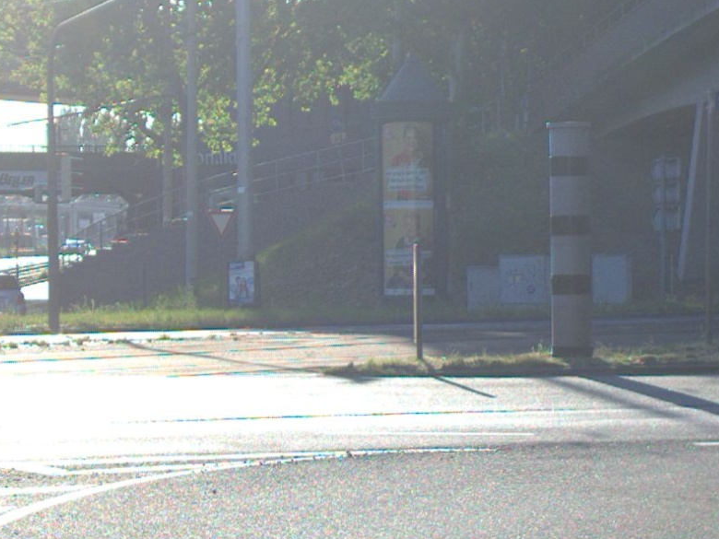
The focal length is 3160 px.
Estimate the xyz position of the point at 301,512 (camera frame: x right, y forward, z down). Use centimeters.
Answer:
(-31, 1702, 130)

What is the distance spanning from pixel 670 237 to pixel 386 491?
57.7m

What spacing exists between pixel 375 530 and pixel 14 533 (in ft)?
6.03

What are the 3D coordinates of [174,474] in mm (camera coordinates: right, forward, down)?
(-1147, 19532, 1267)

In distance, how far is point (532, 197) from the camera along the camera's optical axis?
7533 cm

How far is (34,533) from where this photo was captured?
15803mm

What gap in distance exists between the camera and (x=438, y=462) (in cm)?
2049

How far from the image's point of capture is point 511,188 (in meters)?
75.5

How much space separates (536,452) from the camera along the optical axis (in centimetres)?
2111

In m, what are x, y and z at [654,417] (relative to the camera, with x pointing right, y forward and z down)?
(2.35, 25.24, 1.17)

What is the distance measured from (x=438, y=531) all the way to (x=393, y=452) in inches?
196

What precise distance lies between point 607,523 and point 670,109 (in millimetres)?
60397

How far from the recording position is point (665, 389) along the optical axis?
2879 cm

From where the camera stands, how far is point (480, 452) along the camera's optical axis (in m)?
21.3

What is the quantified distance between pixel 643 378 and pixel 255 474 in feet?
37.8

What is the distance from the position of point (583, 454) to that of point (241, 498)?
3.97m

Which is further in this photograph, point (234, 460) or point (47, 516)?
point (234, 460)

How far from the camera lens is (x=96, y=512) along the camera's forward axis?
55.3 ft

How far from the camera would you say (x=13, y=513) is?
1681 cm
